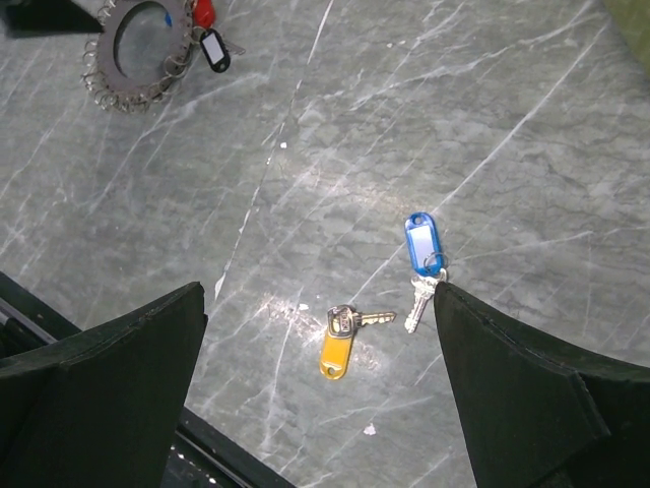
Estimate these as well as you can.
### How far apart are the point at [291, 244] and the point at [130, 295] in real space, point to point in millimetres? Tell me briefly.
Approximately 190 millimetres.

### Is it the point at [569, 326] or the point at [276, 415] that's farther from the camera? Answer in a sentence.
The point at [276, 415] lies farther out.

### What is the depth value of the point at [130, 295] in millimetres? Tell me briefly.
Close to 405 millimetres.

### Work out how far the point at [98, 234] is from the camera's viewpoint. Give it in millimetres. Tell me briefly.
About 432 millimetres from the camera.

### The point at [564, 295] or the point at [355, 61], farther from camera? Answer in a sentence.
The point at [355, 61] is farther.

